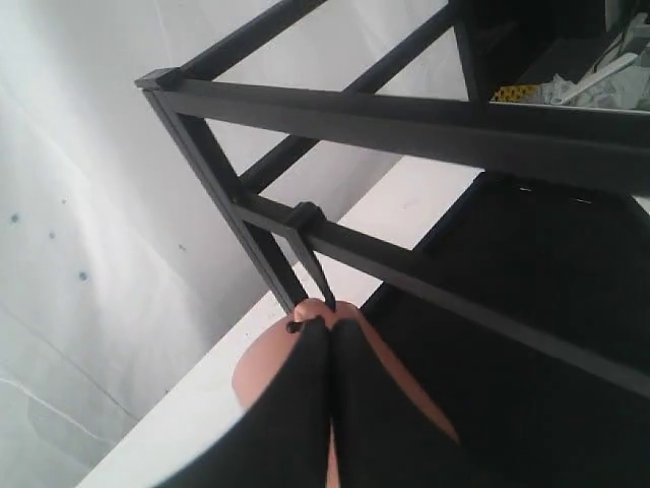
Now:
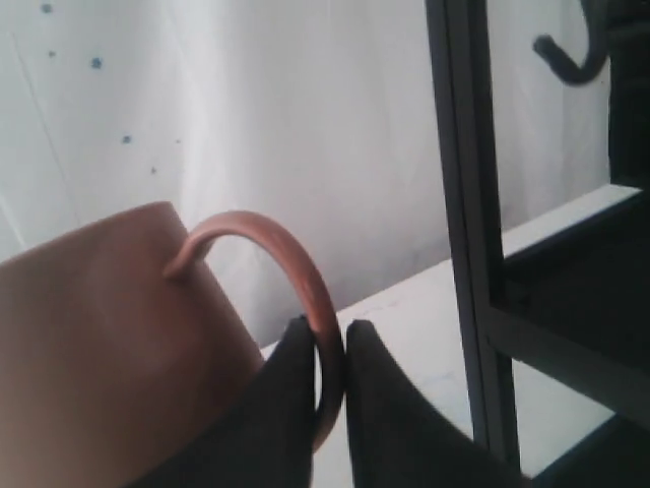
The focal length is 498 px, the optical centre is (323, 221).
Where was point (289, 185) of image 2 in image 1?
[195, 201]
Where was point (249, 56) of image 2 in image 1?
[121, 105]
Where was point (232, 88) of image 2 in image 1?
[114, 139]
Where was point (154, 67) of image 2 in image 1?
[34, 146]
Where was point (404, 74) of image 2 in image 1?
[271, 70]
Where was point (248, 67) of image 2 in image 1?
[123, 115]
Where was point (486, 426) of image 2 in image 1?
hidden
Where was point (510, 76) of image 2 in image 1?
[368, 37]
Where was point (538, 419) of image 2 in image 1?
hidden
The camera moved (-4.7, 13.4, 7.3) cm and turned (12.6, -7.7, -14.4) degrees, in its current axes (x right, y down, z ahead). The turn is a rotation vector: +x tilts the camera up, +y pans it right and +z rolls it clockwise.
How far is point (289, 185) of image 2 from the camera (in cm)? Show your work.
Match in image 1: (195, 201)
Lens distortion: small
Without the rotation = (195, 201) rotated by (-12.6, 7.7, 14.4) degrees = (258, 287)
Parallax in y = 287 - 185 = 102 px
Pixels from centre = 287 - 221 = 66 px
Depth = (focal length × move down - pixels from centre × move ahead) / parallax = (498 × 13.4 - 66 × 7.3) / 102 = (6673.2 - 481.8) / 102 = 6191.4 / 102 = 60.7 cm
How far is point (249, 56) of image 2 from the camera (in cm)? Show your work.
Match in image 1: (121, 105)
Lens distortion: small
Without the rotation = (121, 105) rotated by (-12.6, 7.7, 14.4) degrees = (219, 183)
Parallax in y = 183 - 56 = 127 px
Pixels from centre = 183 - 221 = -38 px
Depth = (focal length × move down - pixels from centre × move ahead) / parallax = (498 × 13.4 - (-38) × 7.3) / 127 = (6673.2 - (-277.4)) / 127 = 6950.6 / 127 = 54.7 cm
